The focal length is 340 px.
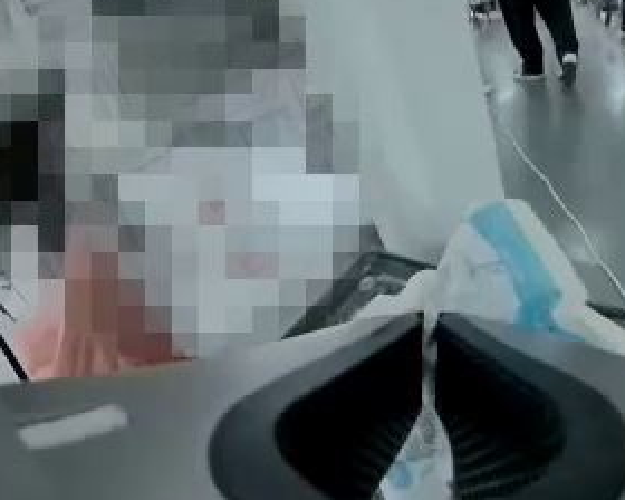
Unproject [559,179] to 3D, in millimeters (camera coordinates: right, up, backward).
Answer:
(958, 241, -1074)

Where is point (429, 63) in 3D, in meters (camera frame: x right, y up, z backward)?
(0.186, 0.317, -0.494)

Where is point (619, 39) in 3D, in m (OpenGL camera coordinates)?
(2.611, 1.783, -1.726)

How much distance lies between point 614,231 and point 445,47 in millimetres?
843

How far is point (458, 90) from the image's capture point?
54.9 centimetres

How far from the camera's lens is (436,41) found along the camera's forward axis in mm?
481

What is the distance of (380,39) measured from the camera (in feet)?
1.471

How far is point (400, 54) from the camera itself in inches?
18.31

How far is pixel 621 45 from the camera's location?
5.348 feet

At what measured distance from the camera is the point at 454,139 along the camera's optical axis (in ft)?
1.913

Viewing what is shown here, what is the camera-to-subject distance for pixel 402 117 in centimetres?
53.7

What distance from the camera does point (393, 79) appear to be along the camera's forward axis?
1.602 feet

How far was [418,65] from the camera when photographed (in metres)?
0.489
